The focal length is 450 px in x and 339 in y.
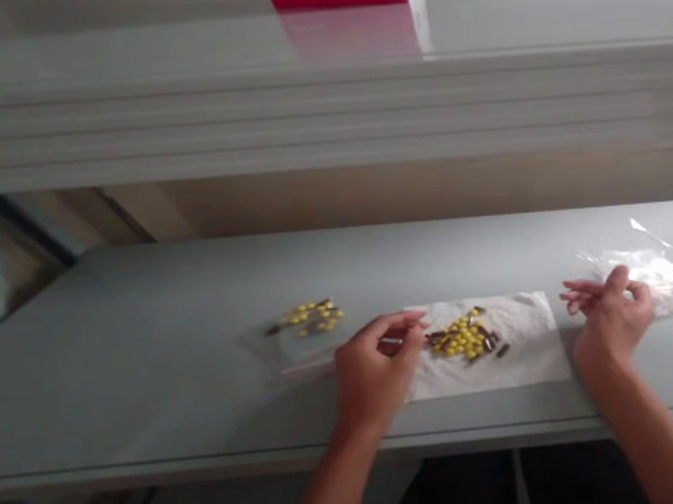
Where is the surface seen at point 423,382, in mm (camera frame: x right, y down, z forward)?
(90, 171, 486)

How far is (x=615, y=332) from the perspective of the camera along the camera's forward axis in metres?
0.383

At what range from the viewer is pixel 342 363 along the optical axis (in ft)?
1.550

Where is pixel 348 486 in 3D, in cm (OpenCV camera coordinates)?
(2.0, 23.6, 41.7)

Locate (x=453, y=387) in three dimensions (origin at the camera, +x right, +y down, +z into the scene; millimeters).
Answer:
(116, 178, 471)

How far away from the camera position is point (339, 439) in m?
0.433

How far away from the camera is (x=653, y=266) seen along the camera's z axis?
48.4 cm

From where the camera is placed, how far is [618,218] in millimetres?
557

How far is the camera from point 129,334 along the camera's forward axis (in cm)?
70.4

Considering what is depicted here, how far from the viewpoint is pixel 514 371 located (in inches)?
18.07

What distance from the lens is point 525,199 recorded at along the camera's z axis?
883 millimetres

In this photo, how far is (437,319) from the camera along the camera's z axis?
542mm
